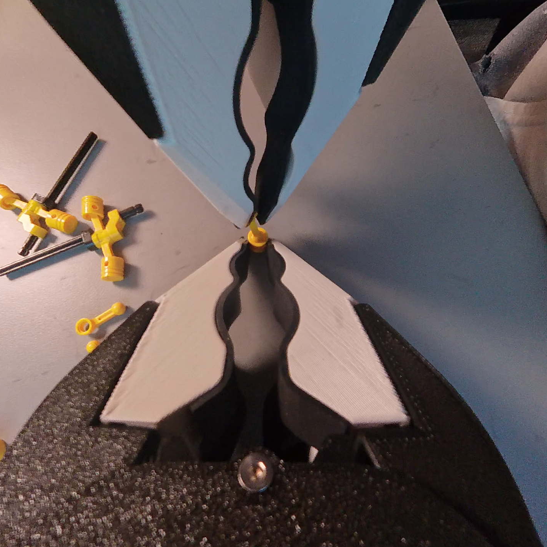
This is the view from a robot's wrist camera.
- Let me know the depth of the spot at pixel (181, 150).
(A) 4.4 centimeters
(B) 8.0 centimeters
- B
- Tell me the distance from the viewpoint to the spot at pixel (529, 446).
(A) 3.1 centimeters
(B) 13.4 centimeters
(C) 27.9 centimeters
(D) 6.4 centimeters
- B
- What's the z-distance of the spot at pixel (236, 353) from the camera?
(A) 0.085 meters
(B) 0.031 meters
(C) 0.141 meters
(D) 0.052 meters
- C
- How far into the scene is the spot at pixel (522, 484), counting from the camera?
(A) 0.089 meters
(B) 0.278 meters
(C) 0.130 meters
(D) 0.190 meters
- C
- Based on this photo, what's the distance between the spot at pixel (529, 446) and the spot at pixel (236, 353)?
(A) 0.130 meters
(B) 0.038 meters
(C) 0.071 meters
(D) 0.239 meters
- A
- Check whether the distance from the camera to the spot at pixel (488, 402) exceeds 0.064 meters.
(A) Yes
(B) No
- A
